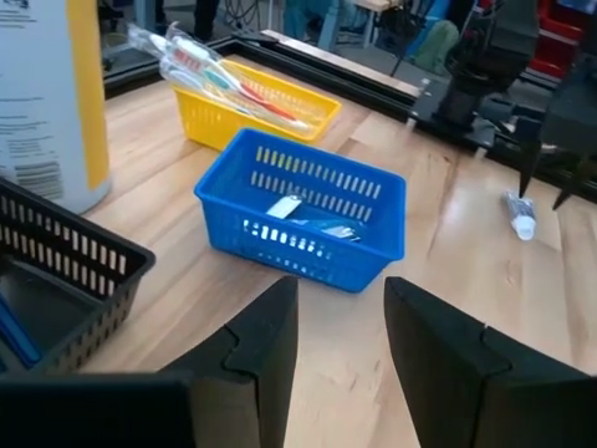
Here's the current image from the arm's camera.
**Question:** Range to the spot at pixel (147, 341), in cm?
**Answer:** 24.9 centimeters

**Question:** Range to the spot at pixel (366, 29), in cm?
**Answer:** 277.0 centimeters

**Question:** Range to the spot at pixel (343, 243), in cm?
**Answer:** 27.4 centimeters

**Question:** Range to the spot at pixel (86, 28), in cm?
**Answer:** 25.0 centimeters

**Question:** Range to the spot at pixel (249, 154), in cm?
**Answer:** 36.8 centimeters

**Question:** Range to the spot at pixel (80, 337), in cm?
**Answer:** 19.5 centimeters

